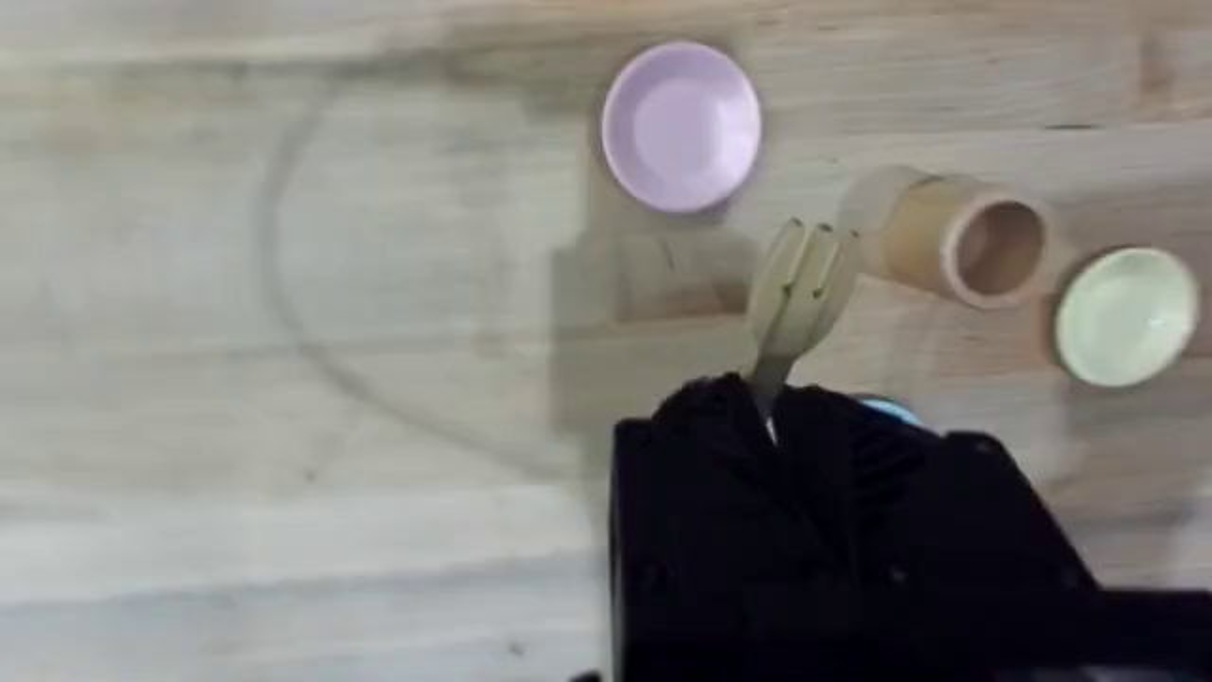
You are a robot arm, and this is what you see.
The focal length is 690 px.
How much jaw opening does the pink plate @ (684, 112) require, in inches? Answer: About 3.1 inches
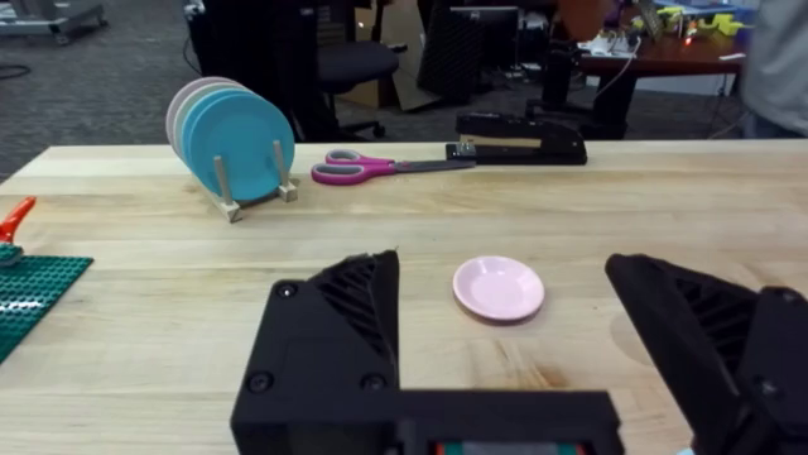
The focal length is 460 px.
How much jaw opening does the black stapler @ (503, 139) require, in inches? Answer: About 2.4 inches
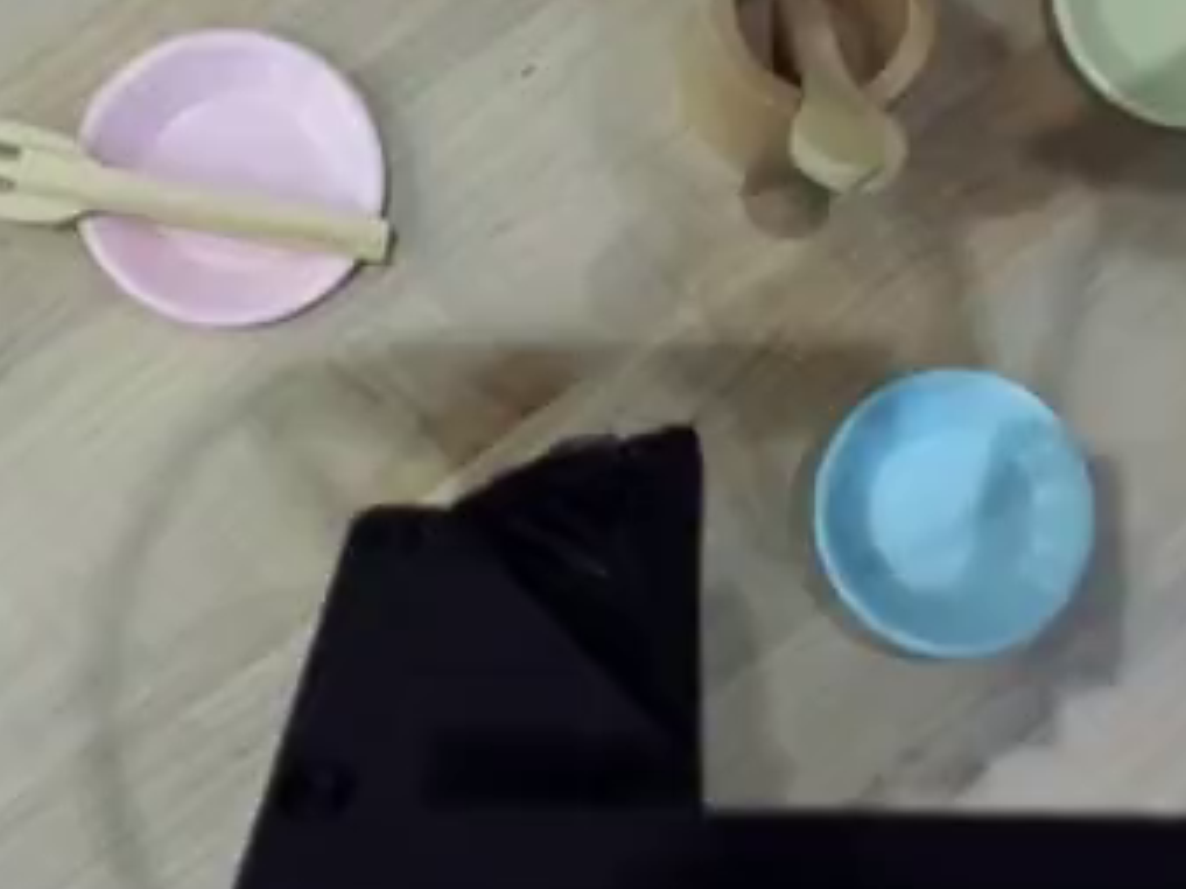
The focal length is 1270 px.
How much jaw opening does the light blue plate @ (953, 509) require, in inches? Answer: About 3.1 inches
